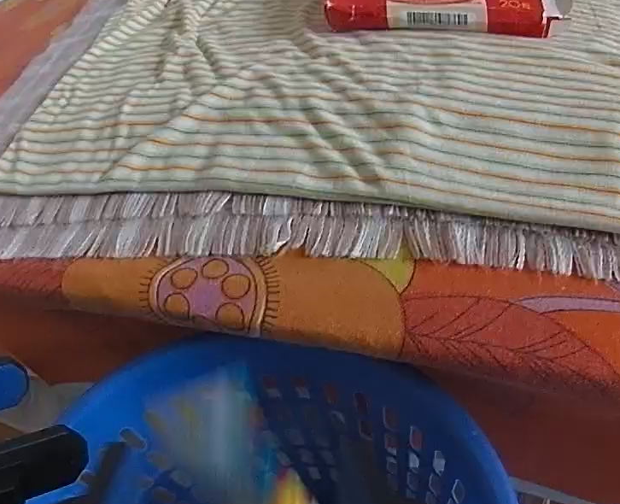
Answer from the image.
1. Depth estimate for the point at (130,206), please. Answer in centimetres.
25.6 centimetres
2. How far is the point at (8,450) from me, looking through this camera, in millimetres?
109 millimetres
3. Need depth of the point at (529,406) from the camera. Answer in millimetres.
186 millimetres
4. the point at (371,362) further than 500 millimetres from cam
no
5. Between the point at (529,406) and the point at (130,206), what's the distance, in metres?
0.208 metres
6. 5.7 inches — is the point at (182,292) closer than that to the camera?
no
